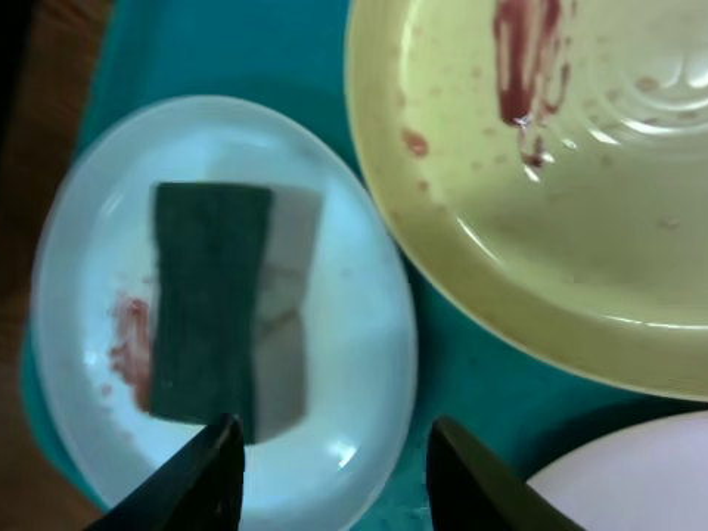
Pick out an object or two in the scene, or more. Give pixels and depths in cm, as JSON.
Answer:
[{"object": "green plate", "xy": [604, 192], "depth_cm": 14.8}, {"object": "white plate", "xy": [692, 472], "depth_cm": 14.1}, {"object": "sponge", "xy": [213, 317], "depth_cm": 17.0}]

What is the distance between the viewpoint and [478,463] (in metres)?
0.071

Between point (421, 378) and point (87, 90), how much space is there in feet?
0.703

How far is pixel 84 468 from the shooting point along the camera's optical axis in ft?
0.711

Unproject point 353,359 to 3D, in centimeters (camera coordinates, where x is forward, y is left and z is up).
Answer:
(18.2, 0.1, -3.6)

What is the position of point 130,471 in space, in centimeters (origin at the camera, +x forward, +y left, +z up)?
(22.1, 10.6, -9.7)

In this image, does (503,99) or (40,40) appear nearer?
(503,99)

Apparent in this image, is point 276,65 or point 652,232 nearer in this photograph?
point 652,232

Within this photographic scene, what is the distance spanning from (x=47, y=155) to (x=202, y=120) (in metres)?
0.116

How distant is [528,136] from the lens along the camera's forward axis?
0.500 ft

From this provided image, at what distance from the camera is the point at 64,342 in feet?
0.754

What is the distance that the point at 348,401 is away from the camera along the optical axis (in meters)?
0.184

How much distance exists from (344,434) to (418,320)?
5.3 centimetres

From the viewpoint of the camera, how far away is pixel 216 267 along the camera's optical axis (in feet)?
0.553

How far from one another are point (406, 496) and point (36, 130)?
26.1 cm

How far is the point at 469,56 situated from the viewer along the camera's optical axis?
0.155m

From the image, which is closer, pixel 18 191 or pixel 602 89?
pixel 602 89

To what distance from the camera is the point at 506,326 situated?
0.489 ft
